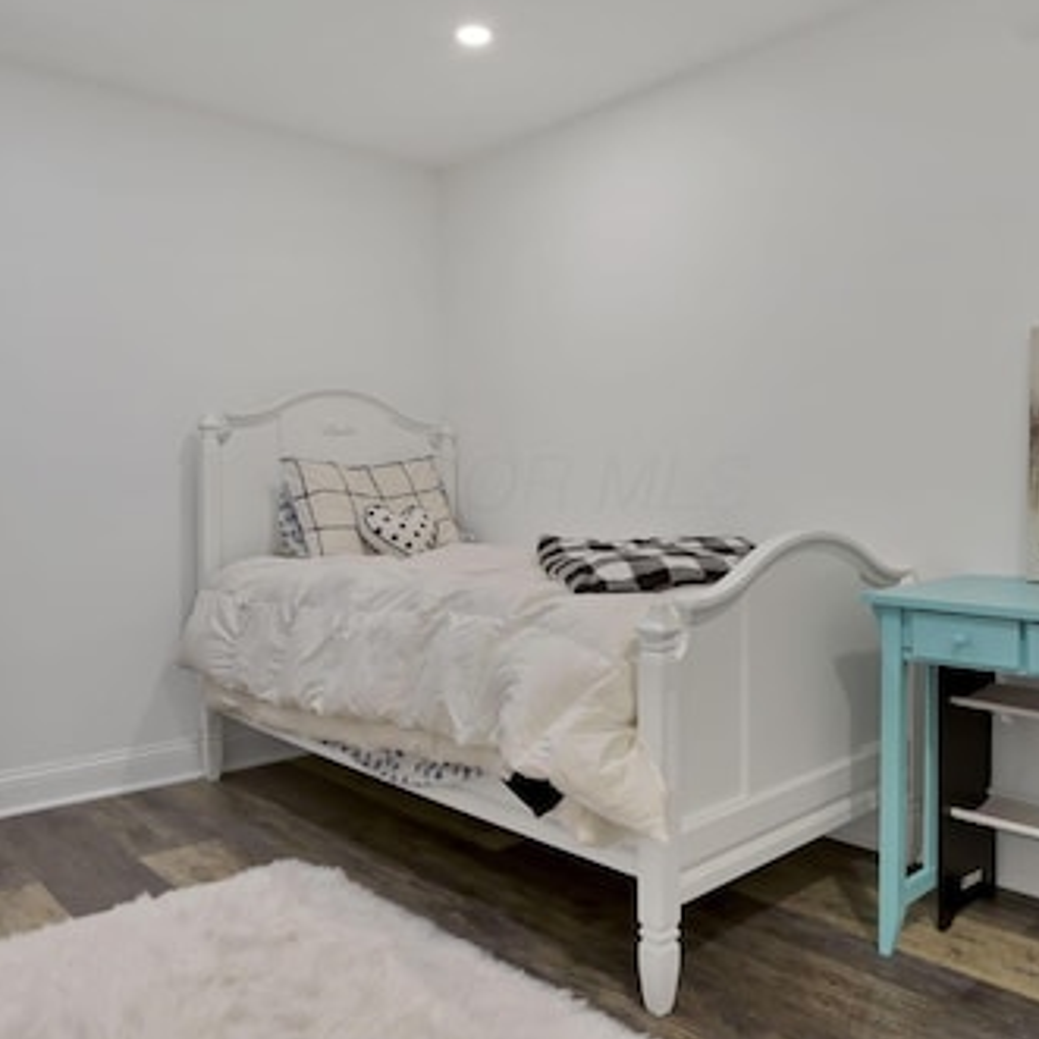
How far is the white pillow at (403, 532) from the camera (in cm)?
361.3
